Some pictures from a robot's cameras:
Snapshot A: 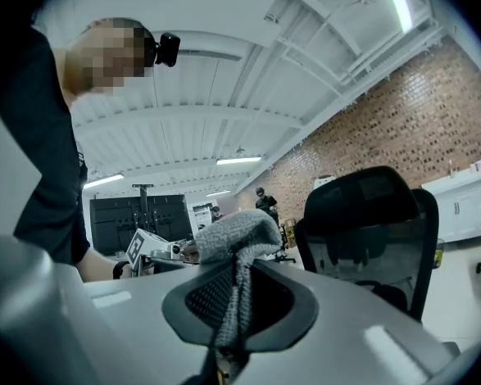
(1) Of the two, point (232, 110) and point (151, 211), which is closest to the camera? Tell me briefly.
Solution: Point (151, 211) is nearer.
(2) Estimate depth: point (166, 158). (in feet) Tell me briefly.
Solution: 8.8 feet or so.
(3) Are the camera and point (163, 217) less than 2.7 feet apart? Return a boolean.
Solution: False
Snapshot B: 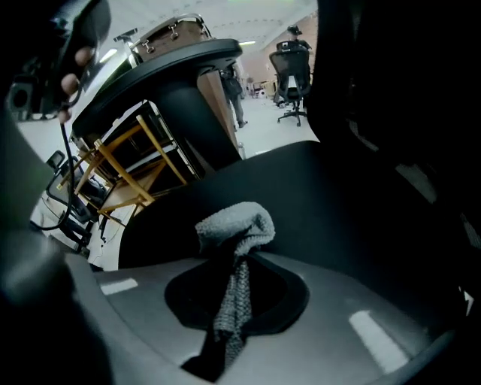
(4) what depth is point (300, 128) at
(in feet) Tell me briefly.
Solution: The depth is 5.1 feet.
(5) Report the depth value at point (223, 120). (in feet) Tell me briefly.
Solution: Roughly 1.7 feet from the viewpoint.
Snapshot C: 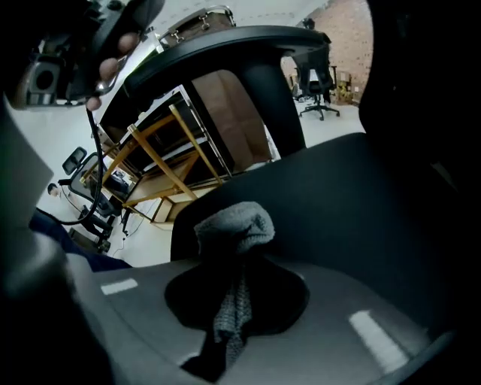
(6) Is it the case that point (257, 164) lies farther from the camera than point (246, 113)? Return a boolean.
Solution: True
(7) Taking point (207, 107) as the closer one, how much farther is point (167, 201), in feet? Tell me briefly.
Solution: I'd say 1.8 feet.
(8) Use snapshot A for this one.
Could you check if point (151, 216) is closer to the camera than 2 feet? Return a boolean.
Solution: False
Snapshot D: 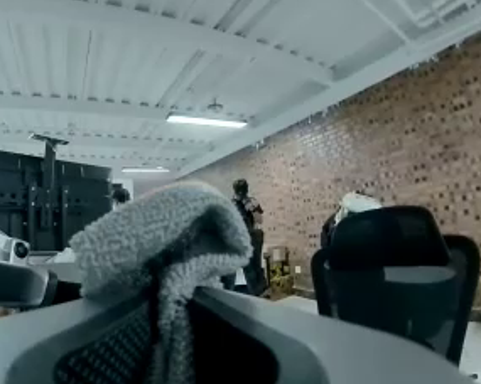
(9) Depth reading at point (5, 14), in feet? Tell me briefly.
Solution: Somewhere near 3.3 feet.
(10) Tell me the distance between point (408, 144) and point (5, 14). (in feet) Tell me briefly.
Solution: Straight line: 12.1 feet.
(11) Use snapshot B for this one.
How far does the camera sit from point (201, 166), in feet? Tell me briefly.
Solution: About 2.4 feet from the camera.
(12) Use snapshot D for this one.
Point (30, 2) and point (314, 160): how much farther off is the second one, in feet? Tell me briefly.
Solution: By about 7.6 feet.
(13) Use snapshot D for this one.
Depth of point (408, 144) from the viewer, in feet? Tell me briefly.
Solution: 8.1 feet, roughly.
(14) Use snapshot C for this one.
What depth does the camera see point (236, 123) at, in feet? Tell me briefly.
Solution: 1.8 feet or so.
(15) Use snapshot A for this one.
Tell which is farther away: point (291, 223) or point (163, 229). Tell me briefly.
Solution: Probably point (291, 223).
